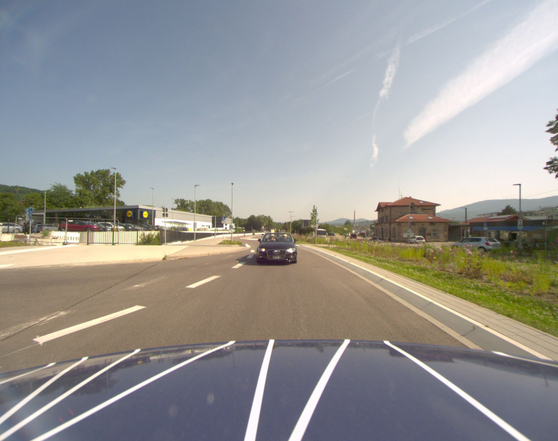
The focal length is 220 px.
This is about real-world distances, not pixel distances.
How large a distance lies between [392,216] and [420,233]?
26.7ft

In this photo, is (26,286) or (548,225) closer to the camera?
(26,286)

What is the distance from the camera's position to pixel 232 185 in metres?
23.5

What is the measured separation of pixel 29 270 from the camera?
315 inches

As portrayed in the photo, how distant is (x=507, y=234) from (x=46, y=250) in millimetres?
48935

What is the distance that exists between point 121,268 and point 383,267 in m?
10.7

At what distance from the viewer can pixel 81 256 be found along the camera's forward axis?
1127 cm

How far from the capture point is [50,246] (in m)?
16.6

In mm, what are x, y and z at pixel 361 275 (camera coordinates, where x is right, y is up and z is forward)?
(2772, -1837, 7522)

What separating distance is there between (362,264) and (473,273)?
3.55 m

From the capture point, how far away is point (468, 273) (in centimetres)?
696

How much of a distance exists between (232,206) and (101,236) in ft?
48.6

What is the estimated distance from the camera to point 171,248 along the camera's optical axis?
55.3 feet

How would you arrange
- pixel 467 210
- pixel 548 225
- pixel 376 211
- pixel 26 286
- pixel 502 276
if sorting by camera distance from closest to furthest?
pixel 26 286
pixel 502 276
pixel 548 225
pixel 376 211
pixel 467 210

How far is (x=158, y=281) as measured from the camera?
706 cm

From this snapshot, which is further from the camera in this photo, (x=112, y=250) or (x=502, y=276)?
(x=112, y=250)

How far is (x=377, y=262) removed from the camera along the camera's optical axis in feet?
36.8

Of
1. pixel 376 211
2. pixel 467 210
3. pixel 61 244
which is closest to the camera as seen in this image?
pixel 61 244

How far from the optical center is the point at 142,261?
1034cm

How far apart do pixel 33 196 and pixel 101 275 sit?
10274cm

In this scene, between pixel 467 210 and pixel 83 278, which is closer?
pixel 83 278

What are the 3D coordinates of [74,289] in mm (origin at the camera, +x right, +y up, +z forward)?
(-5811, -1937, 6082)

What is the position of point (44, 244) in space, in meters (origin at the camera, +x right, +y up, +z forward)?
(-17.79, -1.83, 16.34)
